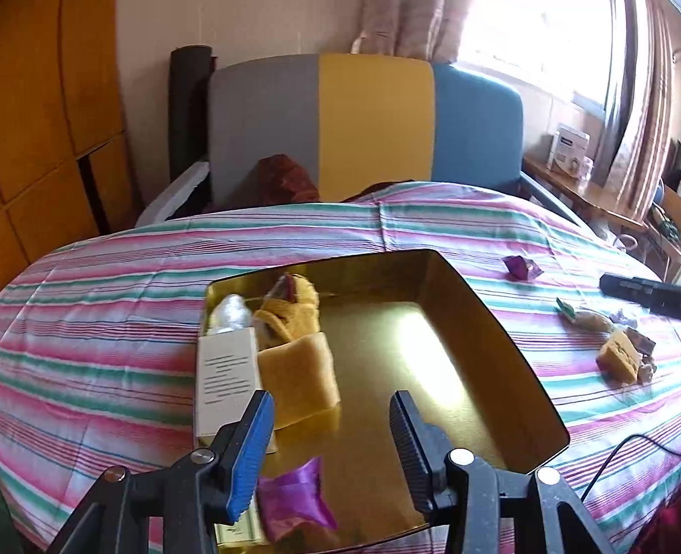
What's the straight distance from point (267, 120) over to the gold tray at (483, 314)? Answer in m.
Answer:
They're about 0.904 m apart.
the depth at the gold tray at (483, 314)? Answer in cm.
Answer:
Looks like 28.4 cm.
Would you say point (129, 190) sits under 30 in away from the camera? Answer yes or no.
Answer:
no
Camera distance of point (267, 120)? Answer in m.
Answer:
Maybe 0.893 m.
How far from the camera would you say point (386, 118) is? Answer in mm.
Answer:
About 898 mm.
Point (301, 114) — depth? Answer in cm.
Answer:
Point (301, 114) sits about 88.9 cm away.
